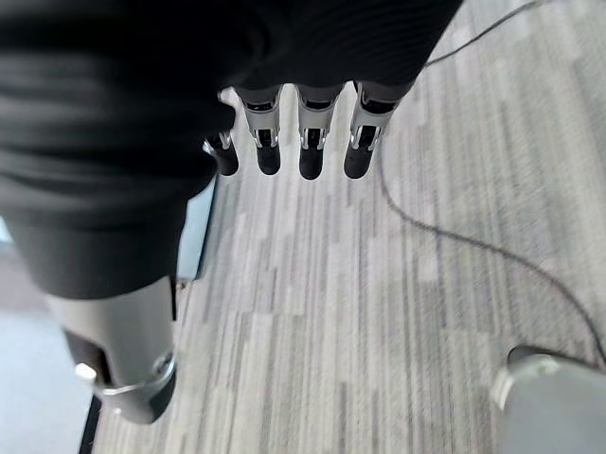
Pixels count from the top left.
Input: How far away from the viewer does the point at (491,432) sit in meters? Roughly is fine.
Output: ~0.51 m
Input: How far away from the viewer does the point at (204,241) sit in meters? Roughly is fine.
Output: ~1.12 m
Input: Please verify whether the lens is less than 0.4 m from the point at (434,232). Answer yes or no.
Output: no
